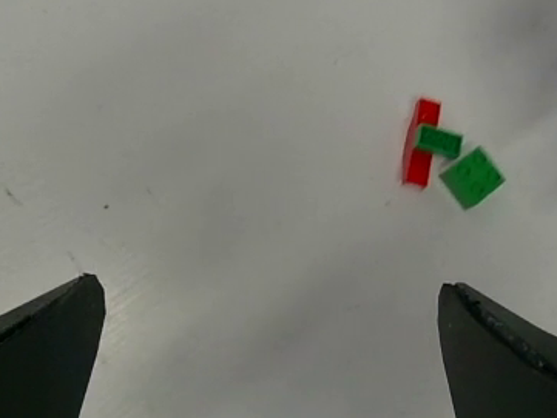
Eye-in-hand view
Counting pixel columns from the left edge, does the green lego seen at <471, 178> come before the middle column?
Options: no | yes

no

For a grab at the centre of this view, which way would the grab be too far relative to the red lego seen at <415, 168>, right or left?
Options: left | right

left

